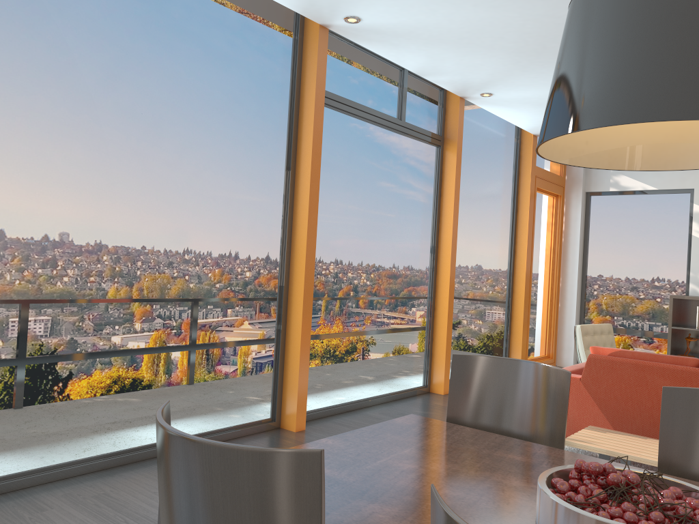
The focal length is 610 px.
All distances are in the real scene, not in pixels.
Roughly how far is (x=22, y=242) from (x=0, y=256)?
0.13 meters

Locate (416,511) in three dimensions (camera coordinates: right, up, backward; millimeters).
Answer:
(161, -618, -1467)

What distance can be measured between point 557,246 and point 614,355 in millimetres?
5025

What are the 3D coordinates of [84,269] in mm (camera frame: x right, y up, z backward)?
(-1532, -72, -3496)

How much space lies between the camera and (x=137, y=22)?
3.70 meters

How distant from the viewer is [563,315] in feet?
29.0

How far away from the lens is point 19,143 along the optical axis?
10.5 ft

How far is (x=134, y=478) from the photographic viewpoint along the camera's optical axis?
3.49m

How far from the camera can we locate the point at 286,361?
4.72 meters

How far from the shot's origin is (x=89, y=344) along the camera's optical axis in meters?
3.54

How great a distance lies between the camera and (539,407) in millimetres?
2275

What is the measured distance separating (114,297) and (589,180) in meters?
7.28

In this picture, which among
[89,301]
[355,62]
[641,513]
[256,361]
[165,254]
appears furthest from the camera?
[355,62]

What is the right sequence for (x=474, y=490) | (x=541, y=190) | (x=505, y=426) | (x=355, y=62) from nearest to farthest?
(x=474, y=490)
(x=505, y=426)
(x=355, y=62)
(x=541, y=190)

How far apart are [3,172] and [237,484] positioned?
2.75 metres

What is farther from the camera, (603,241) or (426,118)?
(603,241)

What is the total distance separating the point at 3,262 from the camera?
10.4 feet

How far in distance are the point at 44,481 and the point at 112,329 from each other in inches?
35.3

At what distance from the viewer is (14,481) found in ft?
10.5

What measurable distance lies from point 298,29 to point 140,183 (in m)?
1.88

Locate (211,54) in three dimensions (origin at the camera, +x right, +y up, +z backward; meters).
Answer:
(-0.94, 1.38, -4.13)

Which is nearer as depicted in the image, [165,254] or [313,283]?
[165,254]

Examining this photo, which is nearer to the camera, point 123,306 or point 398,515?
point 398,515
